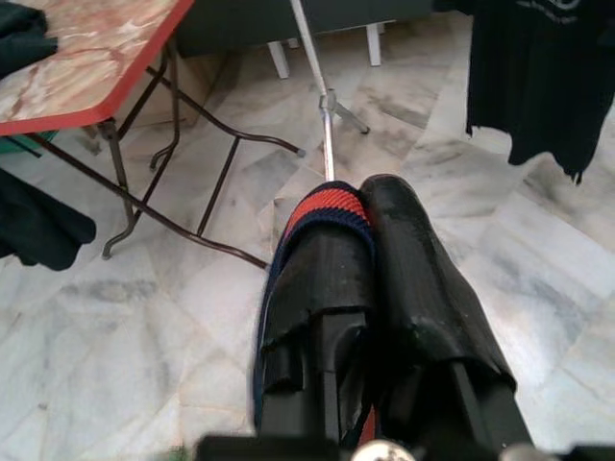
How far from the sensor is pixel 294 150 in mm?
1330

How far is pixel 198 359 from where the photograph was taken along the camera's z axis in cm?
103.3

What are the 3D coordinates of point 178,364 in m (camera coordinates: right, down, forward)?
(-0.348, 0.368, 1.043)

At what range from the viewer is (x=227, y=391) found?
96.5 centimetres

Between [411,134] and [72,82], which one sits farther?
[411,134]

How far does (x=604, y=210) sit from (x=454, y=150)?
1.384 ft

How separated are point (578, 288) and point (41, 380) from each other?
1.446 meters

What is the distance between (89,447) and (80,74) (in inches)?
35.97

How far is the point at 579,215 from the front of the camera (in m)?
0.967

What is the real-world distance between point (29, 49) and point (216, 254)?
0.716m

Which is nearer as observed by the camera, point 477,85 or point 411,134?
point 477,85

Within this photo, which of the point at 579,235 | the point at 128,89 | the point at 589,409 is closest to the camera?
the point at 128,89

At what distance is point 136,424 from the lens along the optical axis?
982 millimetres

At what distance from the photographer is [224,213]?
1297 millimetres

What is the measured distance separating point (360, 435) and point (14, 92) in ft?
2.349

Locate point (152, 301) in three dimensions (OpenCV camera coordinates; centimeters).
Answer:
(-47.4, 22.4, 118.2)

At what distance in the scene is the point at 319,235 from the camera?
6.9 cm

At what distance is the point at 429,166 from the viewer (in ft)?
3.902

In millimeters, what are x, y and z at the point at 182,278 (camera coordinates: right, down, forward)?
(-389, 156, 1201)

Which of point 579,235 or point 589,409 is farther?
point 579,235

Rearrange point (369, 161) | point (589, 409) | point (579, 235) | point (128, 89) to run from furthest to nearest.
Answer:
point (369, 161)
point (579, 235)
point (589, 409)
point (128, 89)

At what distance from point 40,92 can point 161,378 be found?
2.507 ft

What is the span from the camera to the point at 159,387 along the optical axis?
1.020m
